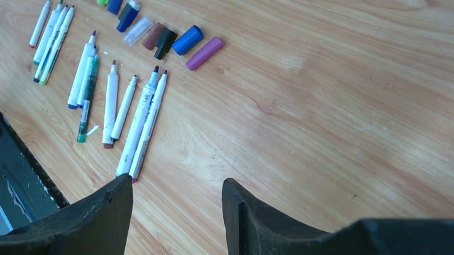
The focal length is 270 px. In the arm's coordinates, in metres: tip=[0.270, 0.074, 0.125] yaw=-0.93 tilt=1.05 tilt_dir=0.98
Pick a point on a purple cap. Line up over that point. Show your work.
Purple cap: pixel (204, 53)
Going straight down, the gripper lands at: (245, 176)
Gap right in the picture ≈ -0.034 m
Gap up in the picture ≈ 0.120 m
Picture right, in the arm's axes = (cos(yaw), sin(yaw)) = (cos(-0.93), sin(-0.93)) = (0.598, -0.802)
Picture up, in the arm's axes = (-sin(yaw), cos(yaw)) = (0.802, 0.598)
Move = gap right × picture right + gap up × picture up = -0.034 × (0.598, -0.802) + 0.120 × (0.802, 0.598) = (0.076, 0.099) m
Goal = tip + move = (0.270, 0.074) + (0.076, 0.099) = (0.346, 0.173) m
Length of the move = √(0.076² + 0.099²) = 0.125 m
Lined up before the move (within 0.02 m)? 0.125 ≥ 0.02, so no
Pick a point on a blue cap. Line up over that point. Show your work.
Blue cap: pixel (188, 39)
Going straight down, the gripper lands at: (245, 176)
Gap right in the picture ≈ -0.050 m
Gap up in the picture ≈ 0.137 m
Picture right, in the arm's axes = (cos(yaw), sin(yaw)) = (cos(-0.93), sin(-0.93)) = (0.598, -0.802)
Picture up, in the arm's axes = (-sin(yaw), cos(yaw)) = (0.802, 0.598)
Move = gap right × picture right + gap up × picture up = -0.050 × (0.598, -0.802) + 0.137 × (0.802, 0.598) = (0.080, 0.122) m
Goal = tip + move = (0.270, 0.074) + (0.080, 0.122) = (0.350, 0.196) m
Length of the move = √(0.080² + 0.122²) = 0.146 m
Lined up before the move (within 0.02 m)? 0.146 ≥ 0.02, so no
